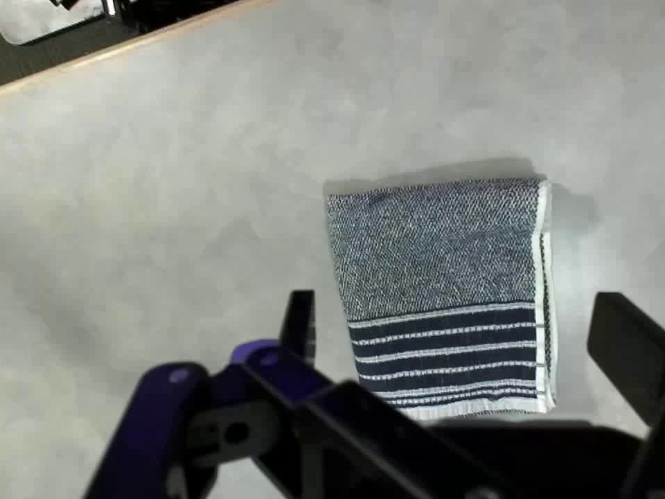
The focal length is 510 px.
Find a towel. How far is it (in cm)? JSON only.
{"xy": [442, 248], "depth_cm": 48.3}
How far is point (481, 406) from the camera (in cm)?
52.3
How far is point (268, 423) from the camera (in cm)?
11.5
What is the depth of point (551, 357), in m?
0.499
